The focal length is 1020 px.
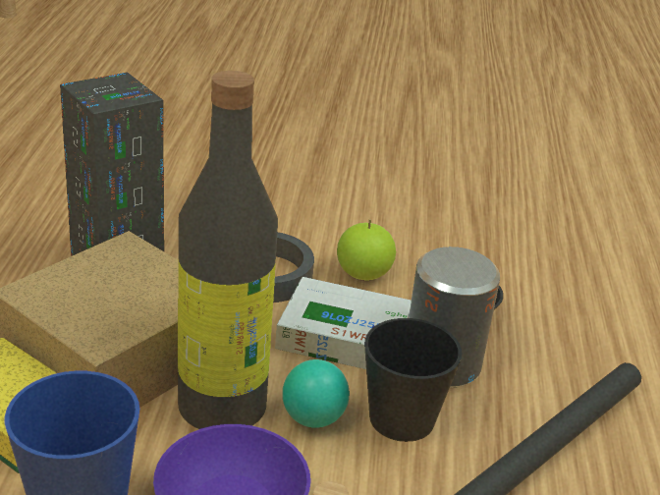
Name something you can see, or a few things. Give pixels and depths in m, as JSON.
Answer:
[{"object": "cup", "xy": [404, 395], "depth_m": 0.823}, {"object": "bottle", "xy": [226, 271], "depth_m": 0.766}, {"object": "box", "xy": [113, 160], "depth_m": 0.933}]

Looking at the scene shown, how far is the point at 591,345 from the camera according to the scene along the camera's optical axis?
0.998 metres

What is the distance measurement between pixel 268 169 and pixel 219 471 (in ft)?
1.711

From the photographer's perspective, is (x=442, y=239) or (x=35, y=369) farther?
(x=442, y=239)

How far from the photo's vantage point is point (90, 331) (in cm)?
84.2

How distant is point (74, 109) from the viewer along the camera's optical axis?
3.056 ft

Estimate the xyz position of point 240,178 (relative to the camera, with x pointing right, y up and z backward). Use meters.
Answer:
(-0.066, 0.051, -0.748)

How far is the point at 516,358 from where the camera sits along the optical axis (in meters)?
0.970

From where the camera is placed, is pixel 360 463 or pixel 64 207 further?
pixel 64 207

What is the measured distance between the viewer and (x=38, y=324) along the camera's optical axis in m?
0.844

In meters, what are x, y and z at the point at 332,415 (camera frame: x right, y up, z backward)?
(0.002, -0.139, -0.843)

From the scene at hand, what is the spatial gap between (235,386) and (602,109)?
0.878 metres

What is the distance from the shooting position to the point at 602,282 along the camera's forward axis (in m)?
1.096

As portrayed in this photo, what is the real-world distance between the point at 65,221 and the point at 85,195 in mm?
160

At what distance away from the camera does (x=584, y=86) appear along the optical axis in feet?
5.126

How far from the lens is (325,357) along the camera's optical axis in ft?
3.093

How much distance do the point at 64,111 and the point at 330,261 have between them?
12.39 inches

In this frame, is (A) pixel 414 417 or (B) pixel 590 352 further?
(B) pixel 590 352
